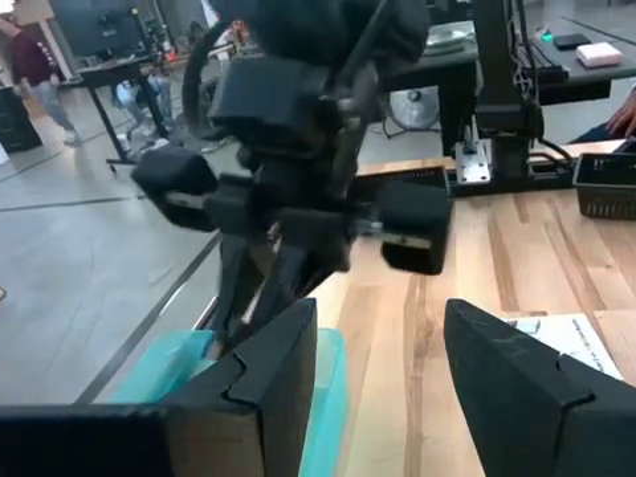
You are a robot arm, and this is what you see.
nearer the camera? the spot at (x=603, y=73) or the spot at (x=342, y=248)
The spot at (x=342, y=248).
The spot at (x=278, y=217) to the spot at (x=88, y=365), how far?
197.1 cm.
Find the depth of the spot at (x=229, y=310).
22.4 cm.
Would you say the spot at (x=416, y=347) is behind the spot at (x=88, y=365), depth-wise, from the camera's view? Answer yes or no.
No.
Which is at a greater distance from the camera, the spot at (x=129, y=195) or the spot at (x=278, y=217)?
The spot at (x=129, y=195).
Say how far the spot at (x=229, y=310) is from the spot at (x=342, y=248).
6.7 cm.
